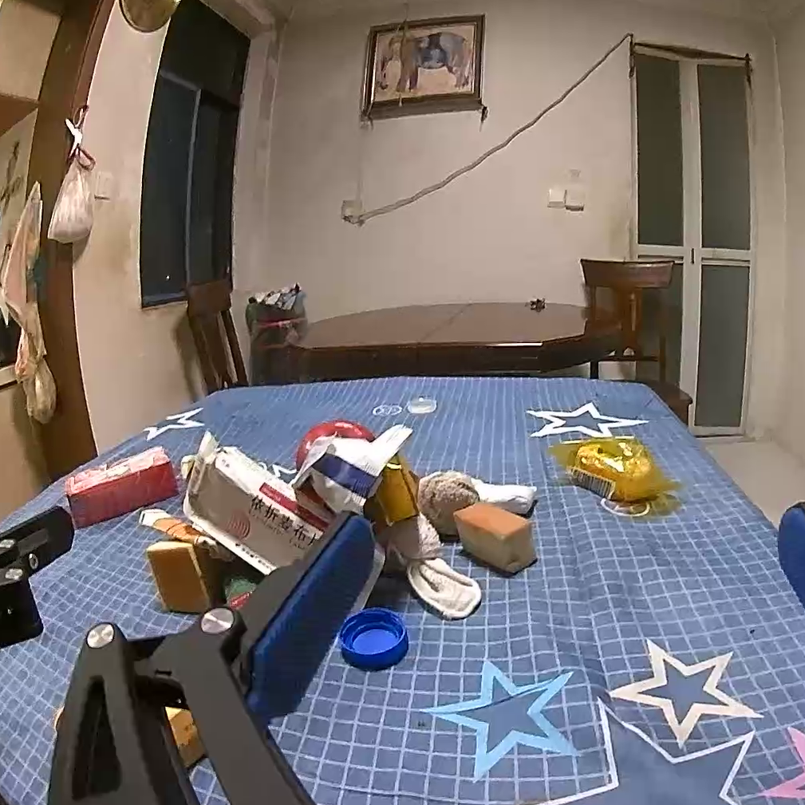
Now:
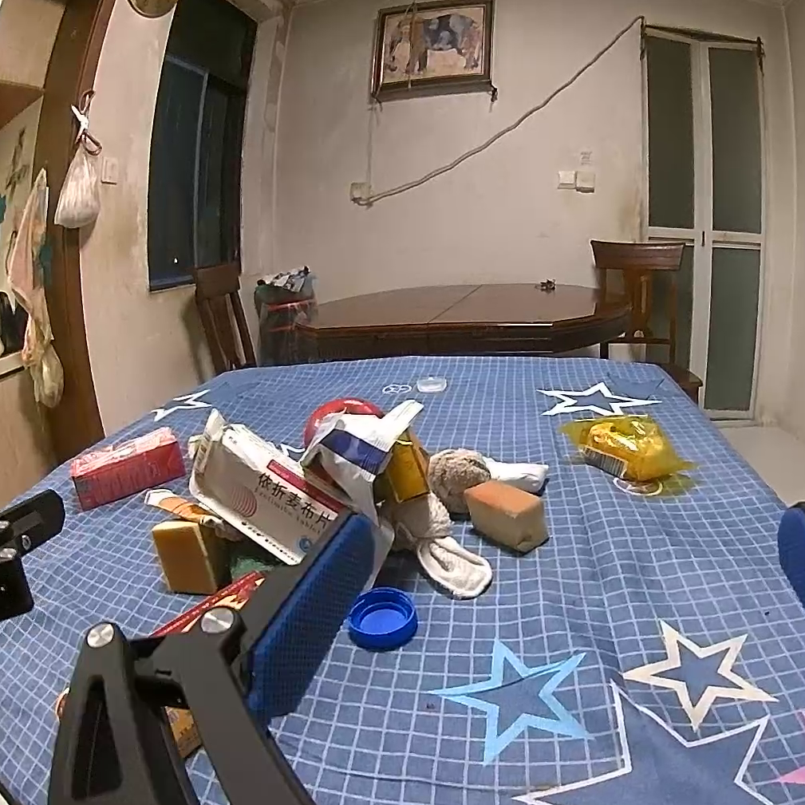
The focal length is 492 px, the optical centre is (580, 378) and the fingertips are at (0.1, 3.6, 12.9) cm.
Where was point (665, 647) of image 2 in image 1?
[652, 665]
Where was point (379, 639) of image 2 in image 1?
[371, 659]
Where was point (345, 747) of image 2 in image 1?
[339, 764]
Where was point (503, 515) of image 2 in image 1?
[491, 537]
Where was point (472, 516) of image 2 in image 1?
[462, 538]
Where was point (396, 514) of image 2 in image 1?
[387, 536]
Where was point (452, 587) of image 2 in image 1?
[442, 608]
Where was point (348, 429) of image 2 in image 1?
[339, 454]
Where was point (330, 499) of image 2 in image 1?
[322, 521]
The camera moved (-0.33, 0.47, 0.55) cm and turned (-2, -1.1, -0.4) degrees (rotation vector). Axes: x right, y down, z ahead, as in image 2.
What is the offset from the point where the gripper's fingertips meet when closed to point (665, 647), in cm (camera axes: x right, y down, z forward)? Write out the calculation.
Same point in image 1: (652, 665)
Lens distortion: too large to triangulate
Estimated depth ≈ 22.8 cm
Right of the camera ≈ 4.5 cm
Down from the camera ≈ 14.2 cm
From the fingertips = (right, down, depth) − fingertips = (4.5, 14.2, 22.8) − (0.1, 3.6, 12.9) = (4.4, 10.6, 9.9) cm
Is that point where the fingertips would close? no
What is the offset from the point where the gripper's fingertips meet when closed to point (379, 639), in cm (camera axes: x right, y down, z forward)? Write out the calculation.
Same point in image 1: (371, 659)
Lens distortion: too large to triangulate
Estimated depth ≈ 21.5 cm
Right of the camera ≈ -10.5 cm
Down from the camera ≈ 13.7 cm
From the fingertips = (right, down, depth) − fingertips = (-10.5, 13.7, 21.5) − (0.1, 3.6, 12.9) = (-10.6, 10.1, 8.6) cm
Is that point where the fingertips would close? no
